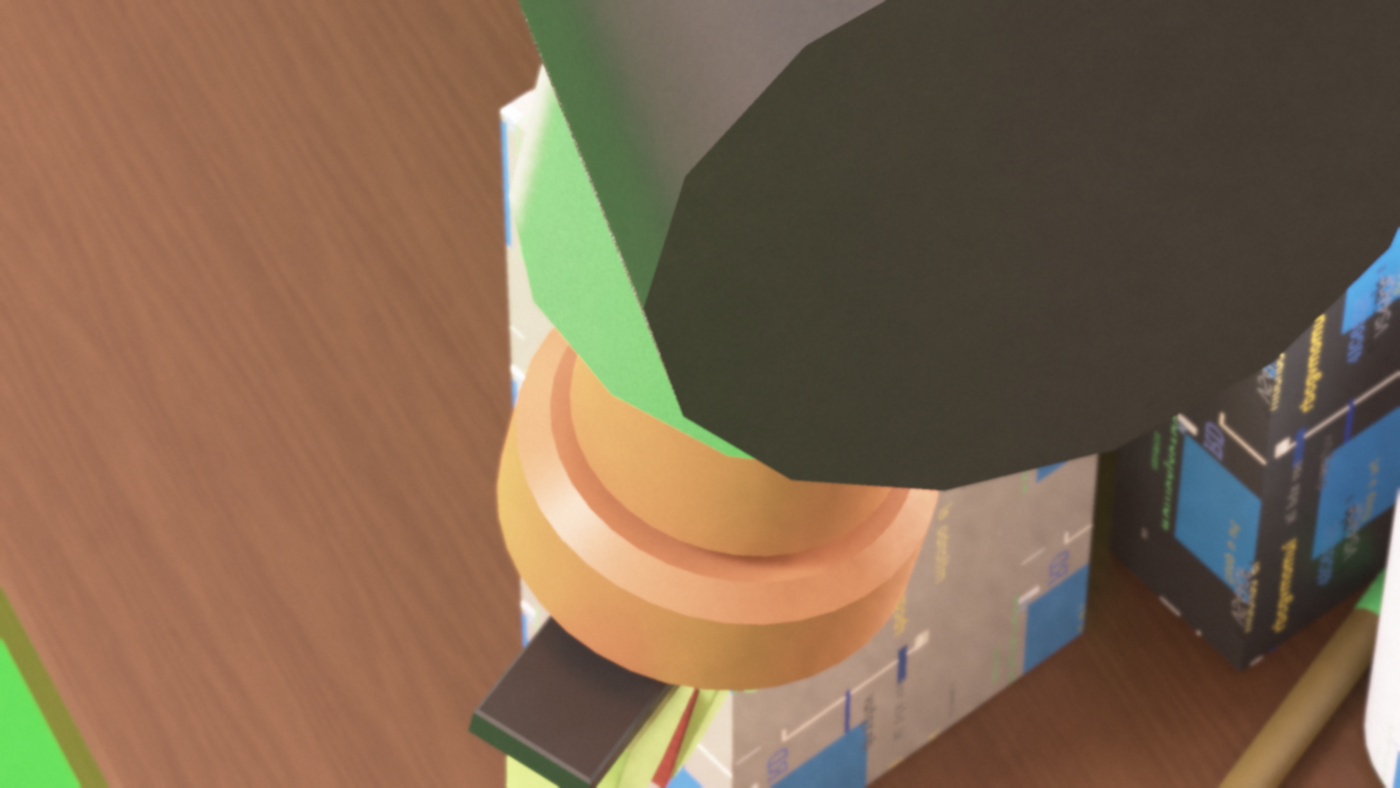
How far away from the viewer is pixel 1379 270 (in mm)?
1108

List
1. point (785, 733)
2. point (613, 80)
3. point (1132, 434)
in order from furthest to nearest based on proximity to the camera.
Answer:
1. point (785, 733)
2. point (1132, 434)
3. point (613, 80)

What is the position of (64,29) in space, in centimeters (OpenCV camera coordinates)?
(-13.9, -8.0, 129.1)

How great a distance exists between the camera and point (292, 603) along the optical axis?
1193 mm

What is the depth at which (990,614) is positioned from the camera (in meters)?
1.154

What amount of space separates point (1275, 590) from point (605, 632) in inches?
14.68

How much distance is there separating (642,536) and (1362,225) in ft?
0.436

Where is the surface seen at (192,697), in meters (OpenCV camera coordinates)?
(-0.101, 0.061, 1.178)

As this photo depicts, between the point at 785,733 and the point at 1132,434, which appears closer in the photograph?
the point at 1132,434

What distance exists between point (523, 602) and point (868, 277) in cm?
47.0

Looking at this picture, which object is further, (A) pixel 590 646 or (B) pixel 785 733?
(B) pixel 785 733

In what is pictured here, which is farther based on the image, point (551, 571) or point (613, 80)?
point (551, 571)

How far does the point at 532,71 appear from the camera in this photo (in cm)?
128.3

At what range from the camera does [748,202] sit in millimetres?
678

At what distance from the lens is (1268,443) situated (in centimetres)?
112.3

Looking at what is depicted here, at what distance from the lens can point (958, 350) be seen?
71.1 cm

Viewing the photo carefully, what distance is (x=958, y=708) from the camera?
3.839 feet

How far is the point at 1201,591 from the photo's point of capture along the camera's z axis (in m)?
1.176

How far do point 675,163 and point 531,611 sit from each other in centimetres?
49.0

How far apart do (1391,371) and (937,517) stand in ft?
0.317

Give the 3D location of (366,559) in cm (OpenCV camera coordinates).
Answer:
(-6.8, 3.4, 120.0)

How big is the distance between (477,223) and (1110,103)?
1.902 ft

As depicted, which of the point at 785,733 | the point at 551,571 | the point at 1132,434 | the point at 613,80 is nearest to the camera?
the point at 613,80
